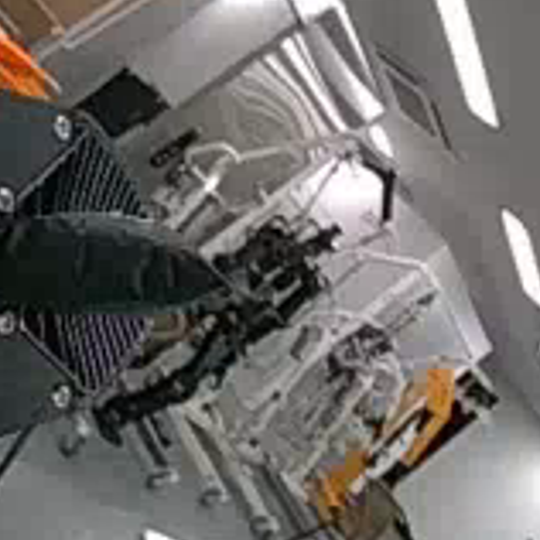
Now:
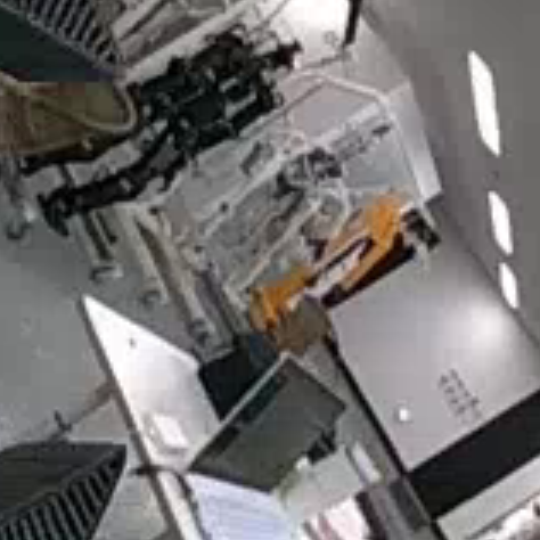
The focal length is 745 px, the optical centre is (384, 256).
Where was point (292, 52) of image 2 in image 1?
[332, 236]
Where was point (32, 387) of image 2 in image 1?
out of view
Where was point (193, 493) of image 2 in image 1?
out of view
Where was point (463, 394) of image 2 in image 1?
out of view
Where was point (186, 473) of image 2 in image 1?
out of view
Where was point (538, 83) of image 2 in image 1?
out of view
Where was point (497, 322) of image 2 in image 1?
out of view
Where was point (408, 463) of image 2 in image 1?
out of view
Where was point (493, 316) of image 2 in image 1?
out of view
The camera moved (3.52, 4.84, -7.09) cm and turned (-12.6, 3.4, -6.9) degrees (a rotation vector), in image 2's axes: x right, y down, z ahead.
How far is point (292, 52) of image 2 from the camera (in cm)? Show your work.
Same point in image 1: (332, 236)
Lens distortion: small
Corrected for the turn = (332, 236) rotated by (12.6, -3.4, 6.9) degrees = (298, 59)
Shift in y = 59 - 52 = 7 px, too small to triangulate
Estimated depth: about 331.1 cm
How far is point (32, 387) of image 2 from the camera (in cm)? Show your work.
Same point in image 1: out of view, so can't triangulate
Estimated depth: about 241.2 cm
